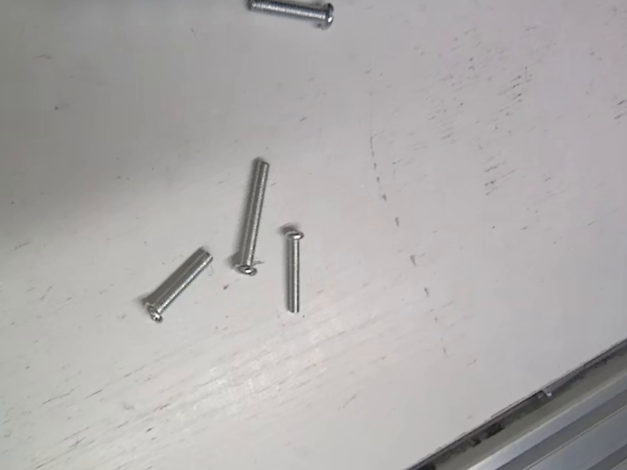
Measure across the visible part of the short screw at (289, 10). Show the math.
Real span ≈ 3.4 cm
Edge pixels: (248, 6), (332, 16)
Apparent span = √((332 − 248)² + (16 − 6)²) = 85 px
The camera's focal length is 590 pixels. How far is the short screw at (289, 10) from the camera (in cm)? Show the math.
Depth = focal length × real span / apparent span = 590 × 3.4 / 85 = 23.6 cm
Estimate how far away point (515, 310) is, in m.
0.293
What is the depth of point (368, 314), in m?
0.267
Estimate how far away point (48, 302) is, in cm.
22.4
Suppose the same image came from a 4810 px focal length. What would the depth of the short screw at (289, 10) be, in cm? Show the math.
Depth = focal length × real span / apparent span = 4810 × 3.4 / 85 = 192.4 cm
